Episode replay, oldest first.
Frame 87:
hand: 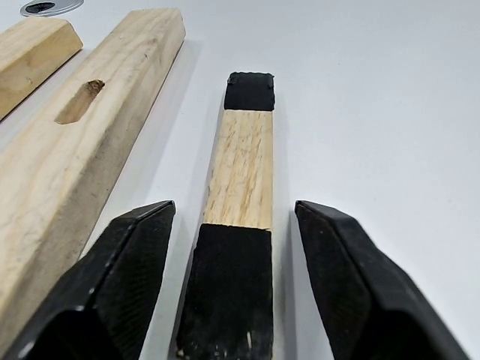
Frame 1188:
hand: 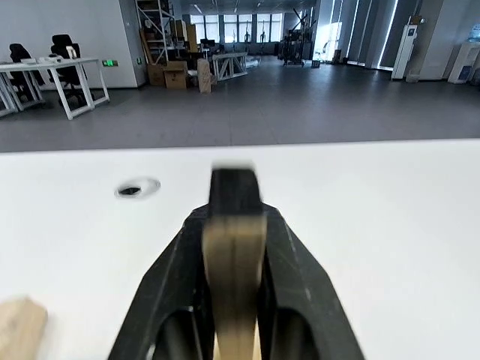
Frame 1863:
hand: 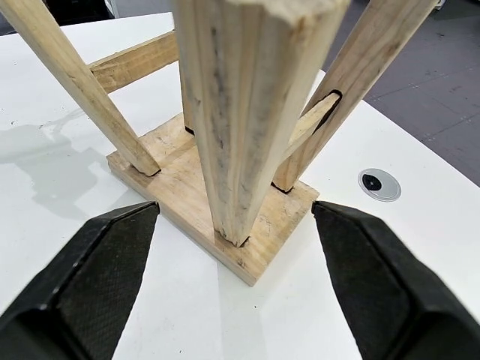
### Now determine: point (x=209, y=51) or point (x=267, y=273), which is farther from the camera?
point (x=267, y=273)

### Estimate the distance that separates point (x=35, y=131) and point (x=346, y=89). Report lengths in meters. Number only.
0.414

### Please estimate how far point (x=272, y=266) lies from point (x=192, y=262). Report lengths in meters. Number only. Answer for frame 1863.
0.088

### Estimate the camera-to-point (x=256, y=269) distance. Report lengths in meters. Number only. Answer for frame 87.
0.075

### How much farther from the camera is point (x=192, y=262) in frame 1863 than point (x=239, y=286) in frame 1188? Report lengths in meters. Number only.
0.184

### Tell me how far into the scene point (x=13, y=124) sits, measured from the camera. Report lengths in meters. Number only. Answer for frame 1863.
0.339

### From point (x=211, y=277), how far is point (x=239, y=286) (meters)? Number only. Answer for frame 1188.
0.008

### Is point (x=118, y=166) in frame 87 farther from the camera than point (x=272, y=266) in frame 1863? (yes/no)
No

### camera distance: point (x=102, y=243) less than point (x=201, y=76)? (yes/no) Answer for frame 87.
Yes

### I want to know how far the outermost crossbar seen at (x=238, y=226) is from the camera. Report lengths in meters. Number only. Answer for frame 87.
0.084

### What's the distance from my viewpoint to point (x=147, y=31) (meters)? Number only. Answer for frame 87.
0.151

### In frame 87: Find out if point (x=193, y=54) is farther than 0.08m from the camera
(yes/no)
Yes

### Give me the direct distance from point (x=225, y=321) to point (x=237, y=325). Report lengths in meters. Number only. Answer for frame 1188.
0.004

